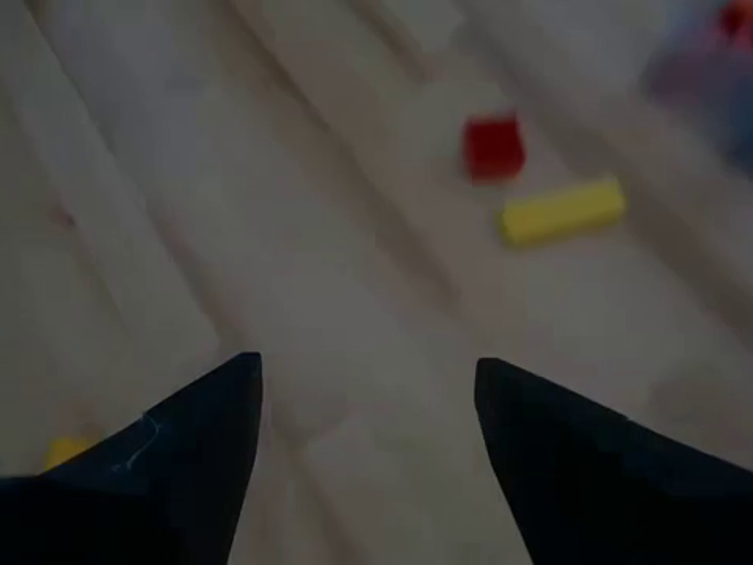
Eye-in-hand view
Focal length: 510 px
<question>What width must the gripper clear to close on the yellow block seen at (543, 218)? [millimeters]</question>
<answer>27 millimeters</answer>
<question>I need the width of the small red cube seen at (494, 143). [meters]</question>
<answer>0.036 meters</answer>
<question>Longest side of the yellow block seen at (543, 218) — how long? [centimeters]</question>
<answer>7.6 centimeters</answer>
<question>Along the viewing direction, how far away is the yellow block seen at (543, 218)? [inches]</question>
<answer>12.2 inches</answer>
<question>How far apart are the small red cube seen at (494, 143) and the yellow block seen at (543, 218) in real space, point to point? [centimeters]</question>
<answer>5.5 centimeters</answer>
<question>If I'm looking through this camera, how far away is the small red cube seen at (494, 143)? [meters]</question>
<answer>0.317 meters</answer>
